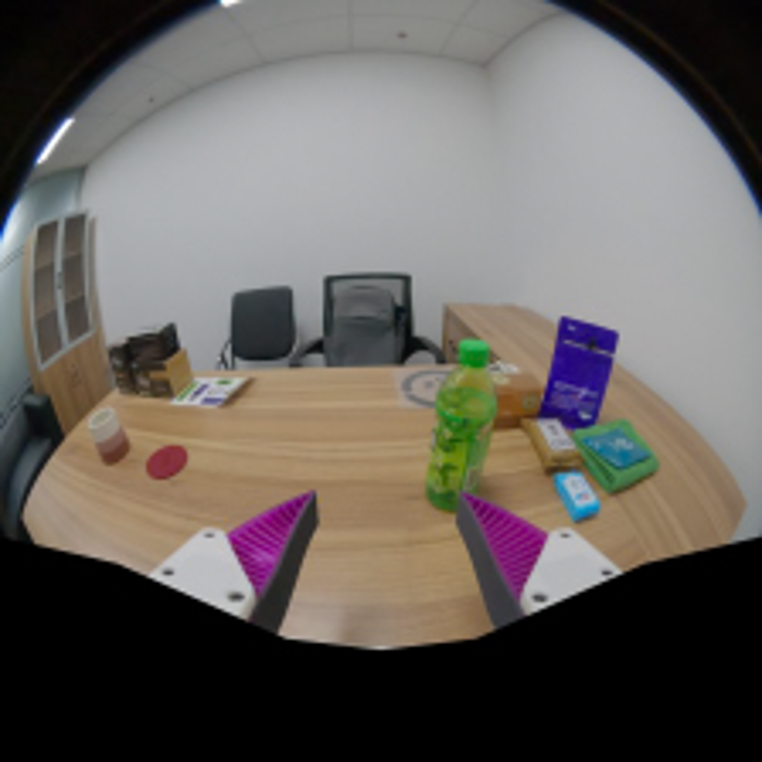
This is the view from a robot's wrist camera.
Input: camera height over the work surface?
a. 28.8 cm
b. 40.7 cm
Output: a
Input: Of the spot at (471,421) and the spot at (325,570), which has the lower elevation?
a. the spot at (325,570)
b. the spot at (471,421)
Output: a
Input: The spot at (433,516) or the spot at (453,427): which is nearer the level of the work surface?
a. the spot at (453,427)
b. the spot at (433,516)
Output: b
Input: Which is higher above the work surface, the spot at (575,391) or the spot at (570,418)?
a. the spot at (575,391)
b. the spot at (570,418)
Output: a
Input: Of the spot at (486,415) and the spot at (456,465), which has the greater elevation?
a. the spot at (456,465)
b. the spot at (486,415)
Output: b
